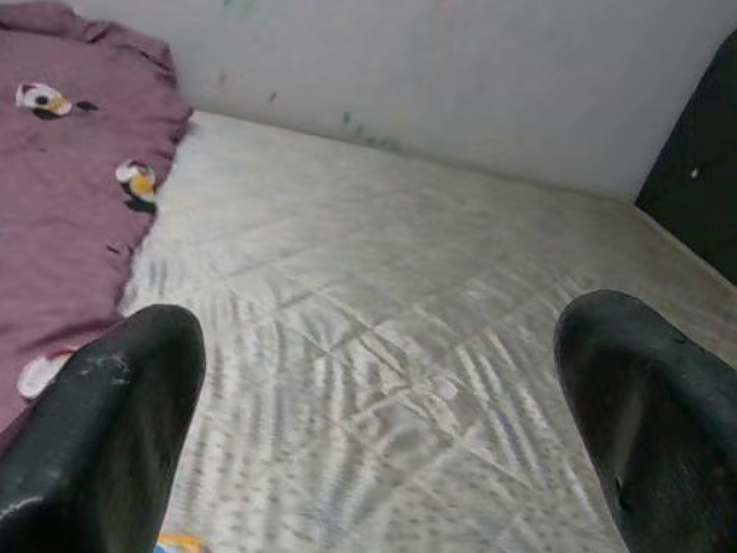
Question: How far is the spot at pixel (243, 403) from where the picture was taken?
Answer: 0.617 metres from the camera.

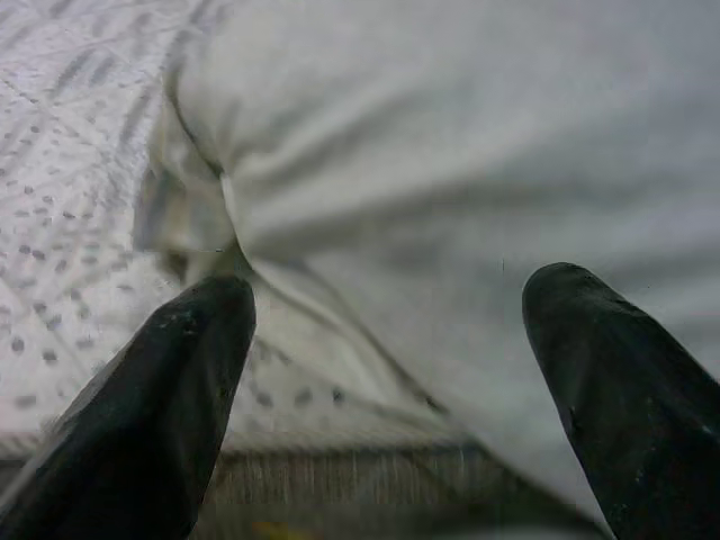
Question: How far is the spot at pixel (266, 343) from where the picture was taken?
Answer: 0.231 metres from the camera.

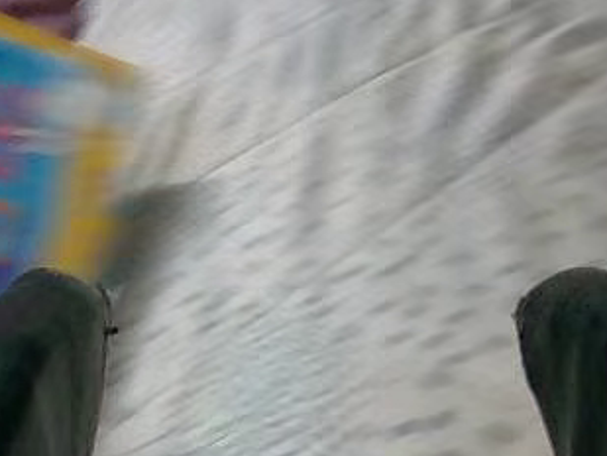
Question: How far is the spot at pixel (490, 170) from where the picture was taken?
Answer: 0.337 metres from the camera.

